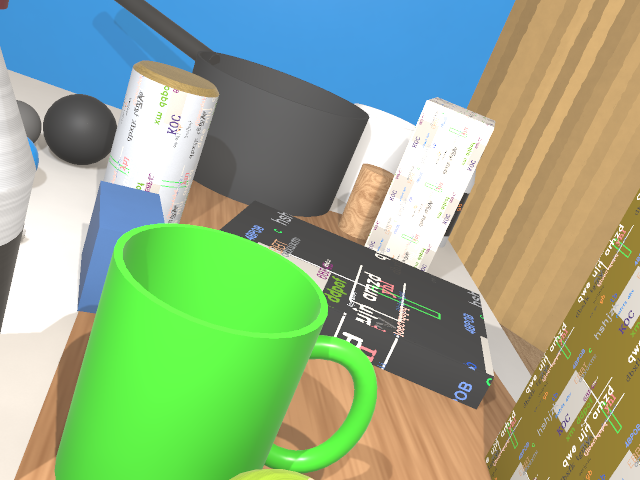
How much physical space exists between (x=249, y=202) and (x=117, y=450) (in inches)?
16.97

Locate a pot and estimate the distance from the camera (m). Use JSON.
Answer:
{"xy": [266, 128], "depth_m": 0.613}

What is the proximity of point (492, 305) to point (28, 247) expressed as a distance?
2886 mm

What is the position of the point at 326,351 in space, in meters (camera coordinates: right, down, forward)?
(0.003, 0.045, 0.253)

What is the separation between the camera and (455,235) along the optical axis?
3204 mm

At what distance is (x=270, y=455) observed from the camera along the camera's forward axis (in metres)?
0.272

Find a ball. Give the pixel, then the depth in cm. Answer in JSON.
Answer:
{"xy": [79, 129], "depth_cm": 53.9}

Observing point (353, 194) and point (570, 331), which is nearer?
point (570, 331)

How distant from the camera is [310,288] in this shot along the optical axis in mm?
265

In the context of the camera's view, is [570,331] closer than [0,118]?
No

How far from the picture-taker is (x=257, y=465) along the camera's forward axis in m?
0.250

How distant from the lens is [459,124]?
0.548 m

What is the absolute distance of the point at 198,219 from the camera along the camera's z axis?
0.559 meters

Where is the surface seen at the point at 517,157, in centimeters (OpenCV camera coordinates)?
(93.9, -39.2, 298.2)

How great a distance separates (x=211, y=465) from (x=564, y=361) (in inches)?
7.77

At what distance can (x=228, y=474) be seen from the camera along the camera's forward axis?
0.236m

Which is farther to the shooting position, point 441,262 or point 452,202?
point 441,262

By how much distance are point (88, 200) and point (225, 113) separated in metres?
0.169

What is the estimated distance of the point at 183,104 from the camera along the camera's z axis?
45.3 cm
